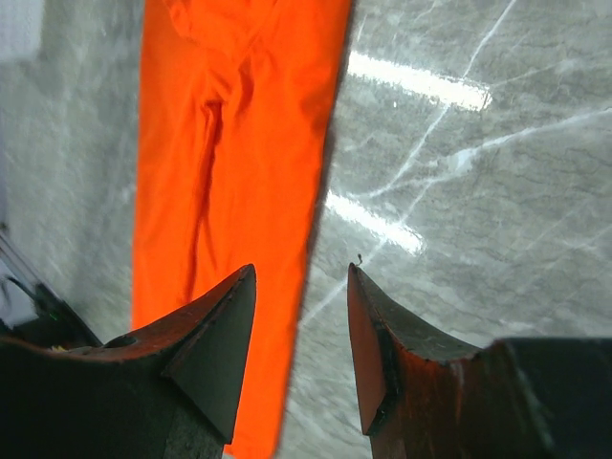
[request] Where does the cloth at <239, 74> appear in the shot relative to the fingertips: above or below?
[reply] above
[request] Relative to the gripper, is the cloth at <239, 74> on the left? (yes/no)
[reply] yes
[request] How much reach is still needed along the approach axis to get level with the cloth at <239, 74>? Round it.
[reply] about 20 centimeters
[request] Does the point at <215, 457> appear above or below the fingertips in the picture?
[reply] below
